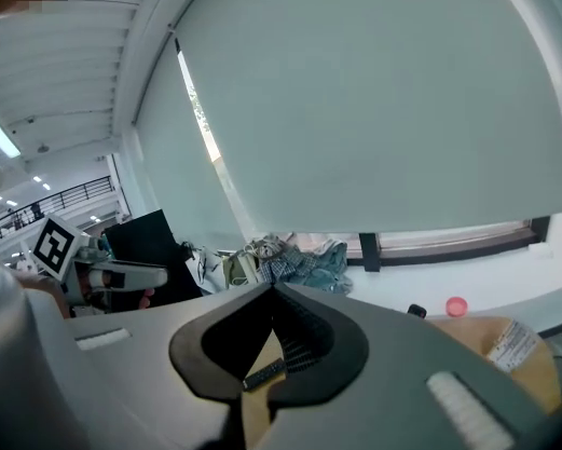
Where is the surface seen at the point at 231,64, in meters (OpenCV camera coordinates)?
(-0.270, -0.876, 0.620)

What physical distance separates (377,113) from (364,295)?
2.428ft

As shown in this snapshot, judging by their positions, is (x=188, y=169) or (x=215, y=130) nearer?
(x=215, y=130)

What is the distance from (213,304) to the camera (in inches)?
3.15

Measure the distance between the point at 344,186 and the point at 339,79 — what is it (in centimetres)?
42.6

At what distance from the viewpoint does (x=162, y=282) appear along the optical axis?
193 mm

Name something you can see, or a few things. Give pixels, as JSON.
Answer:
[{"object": "black remote", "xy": [263, 373]}]

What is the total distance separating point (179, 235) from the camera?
193.4 centimetres

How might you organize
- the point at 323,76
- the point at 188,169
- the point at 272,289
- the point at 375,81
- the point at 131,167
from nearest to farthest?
1. the point at 272,289
2. the point at 375,81
3. the point at 323,76
4. the point at 188,169
5. the point at 131,167

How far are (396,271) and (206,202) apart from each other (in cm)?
136.4

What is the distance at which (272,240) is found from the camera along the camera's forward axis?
0.91 m

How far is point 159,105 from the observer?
43.65 inches

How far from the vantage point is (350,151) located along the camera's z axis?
56.9 cm

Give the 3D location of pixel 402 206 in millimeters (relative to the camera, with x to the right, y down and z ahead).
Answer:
(470, -59, 547)

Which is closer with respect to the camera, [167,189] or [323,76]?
[323,76]

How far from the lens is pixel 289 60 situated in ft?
1.61

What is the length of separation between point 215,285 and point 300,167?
49.90 inches

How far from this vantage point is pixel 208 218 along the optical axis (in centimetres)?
134.2
